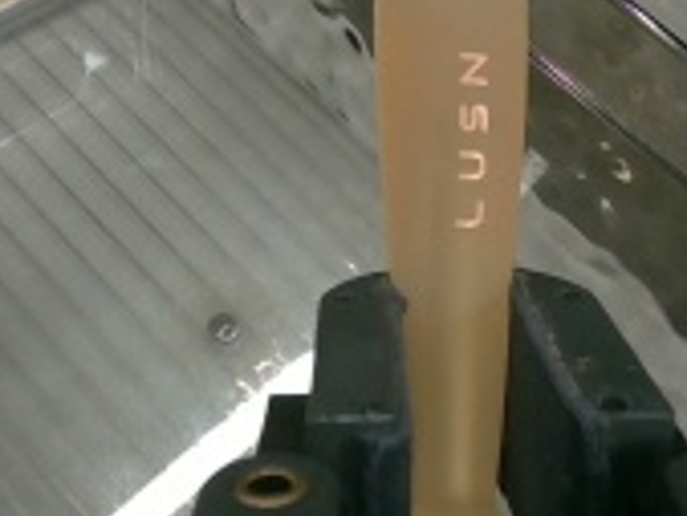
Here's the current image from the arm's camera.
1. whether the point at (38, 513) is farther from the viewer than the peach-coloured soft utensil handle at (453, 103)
Yes
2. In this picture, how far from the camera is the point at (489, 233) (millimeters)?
88 millimeters
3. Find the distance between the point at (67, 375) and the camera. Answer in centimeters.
22.6 centimeters
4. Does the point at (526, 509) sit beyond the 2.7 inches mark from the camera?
Yes
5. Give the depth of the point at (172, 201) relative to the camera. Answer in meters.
0.257 meters
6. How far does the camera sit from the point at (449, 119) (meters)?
0.084 meters
